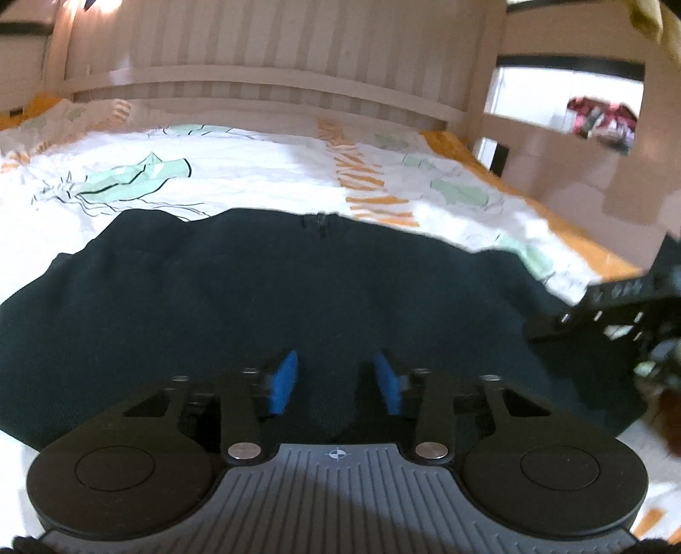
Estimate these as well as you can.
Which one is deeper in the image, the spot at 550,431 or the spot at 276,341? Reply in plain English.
Of the spot at 276,341 and the spot at 550,431, the one with the larger depth is the spot at 276,341.
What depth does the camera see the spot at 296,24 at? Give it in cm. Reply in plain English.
The spot at 296,24 sits 88.6 centimetres from the camera.
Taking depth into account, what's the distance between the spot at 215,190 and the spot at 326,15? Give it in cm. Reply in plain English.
distance from the spot at 215,190 to the spot at 326,15 is roughly 100.9 centimetres
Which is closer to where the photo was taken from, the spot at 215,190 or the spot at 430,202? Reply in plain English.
Weighing the spot at 215,190 against the spot at 430,202 for camera distance, the nearer is the spot at 215,190.
